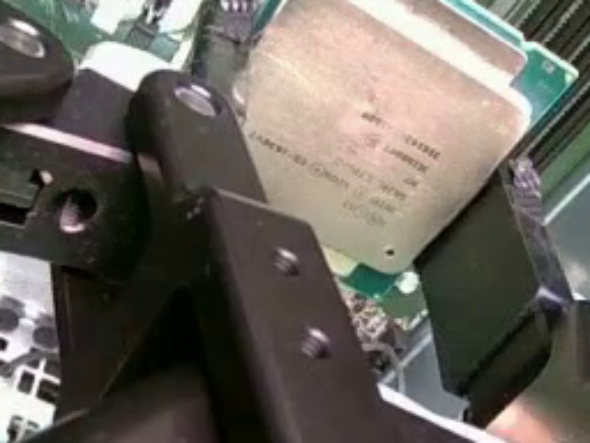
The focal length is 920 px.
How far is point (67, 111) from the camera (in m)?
0.111
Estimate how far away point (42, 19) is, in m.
0.261
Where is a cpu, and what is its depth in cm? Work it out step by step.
Pixel: (381, 109)
Opposite edges: (259, 30), (484, 179)
Size in the image = √((484 − 259)² + (179 − 30)²) = 270 px
Real size ≈ 4.4 cm
Distance from the camera = focal length × real size / size in the image = 920 × 4.4 / 270 = 15.0 cm
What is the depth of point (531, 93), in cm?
14.8
